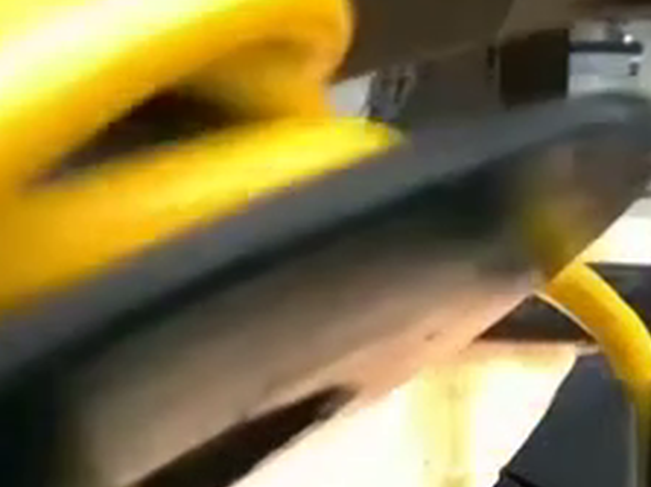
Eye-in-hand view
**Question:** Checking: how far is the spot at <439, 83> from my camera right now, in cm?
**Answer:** 49.1 cm

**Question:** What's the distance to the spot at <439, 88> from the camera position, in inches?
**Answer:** 19.3 in

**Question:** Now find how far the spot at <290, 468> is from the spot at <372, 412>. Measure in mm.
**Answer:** 58 mm

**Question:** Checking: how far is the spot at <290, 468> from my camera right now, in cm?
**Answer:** 50.0 cm

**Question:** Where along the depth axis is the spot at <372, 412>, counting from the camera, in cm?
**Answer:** 53.4 cm

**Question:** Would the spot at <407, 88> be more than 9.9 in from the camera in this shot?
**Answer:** Yes

